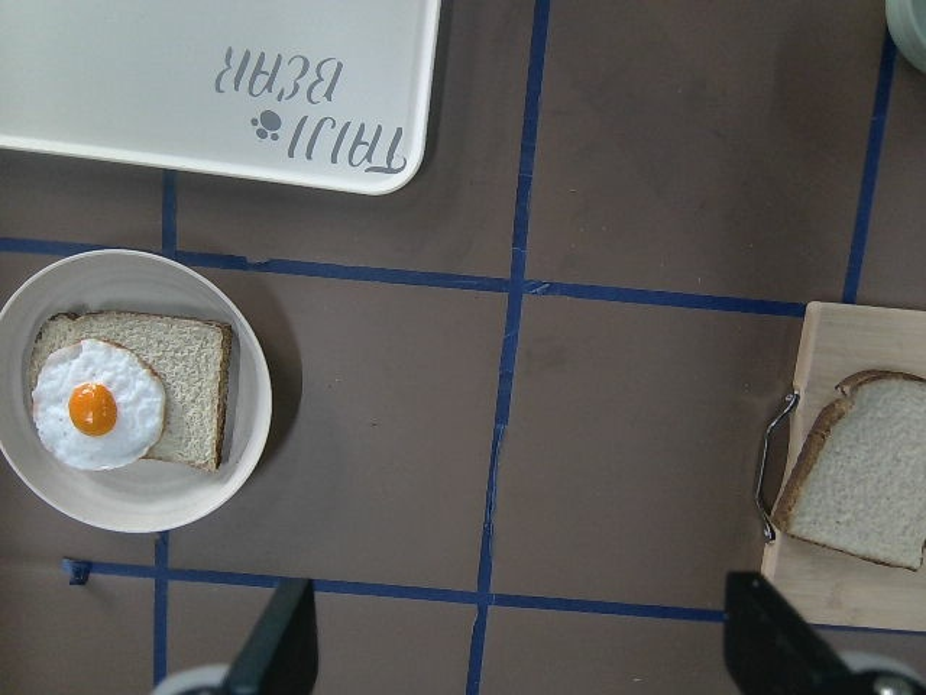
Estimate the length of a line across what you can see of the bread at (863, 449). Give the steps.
Physical size ≈ 13.0 cm
Edges: (844, 551), (878, 371)
Size in pixels = sqrt((878 - 844)^2 + (551 - 371)^2) = 183 px
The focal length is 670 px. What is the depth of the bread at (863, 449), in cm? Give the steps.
Depth = focal length * physical size / size in pixels = 670 * 13.0 / 183 = 47.6 cm
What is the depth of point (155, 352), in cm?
46.3
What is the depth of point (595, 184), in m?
0.467
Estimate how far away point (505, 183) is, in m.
0.466
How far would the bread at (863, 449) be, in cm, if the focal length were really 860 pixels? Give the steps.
Depth = focal length * physical size / size in pixels = 860 * 13.0 / 183 = 61.1 cm
